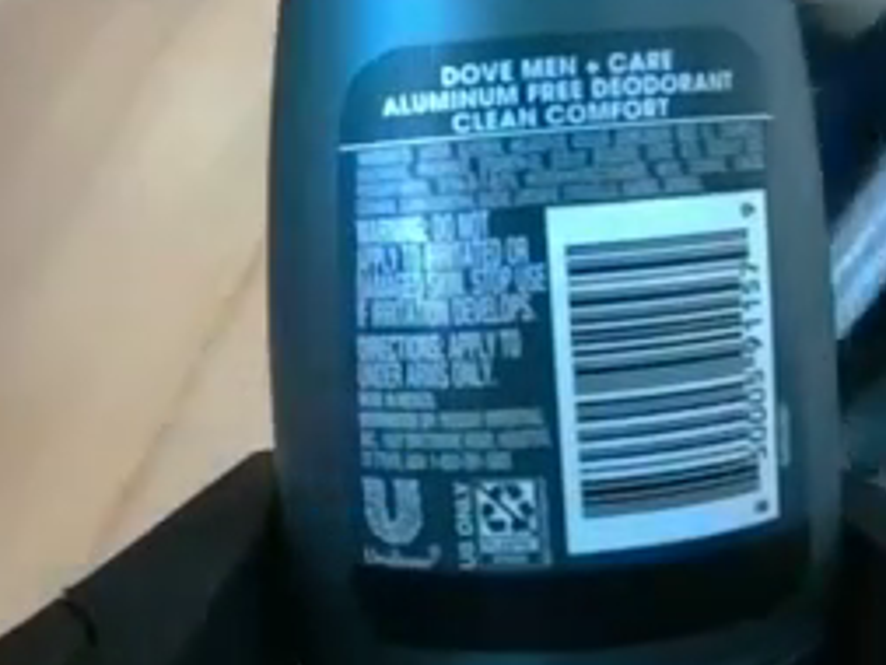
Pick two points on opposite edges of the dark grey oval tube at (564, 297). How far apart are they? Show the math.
Physical span ≈ 4.2 cm
Opposite edges: (271, 297), (828, 297)
Apparent span = 828 − 271 = 557 px
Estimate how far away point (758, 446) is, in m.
0.081
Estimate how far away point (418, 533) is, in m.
0.080
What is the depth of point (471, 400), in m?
0.078
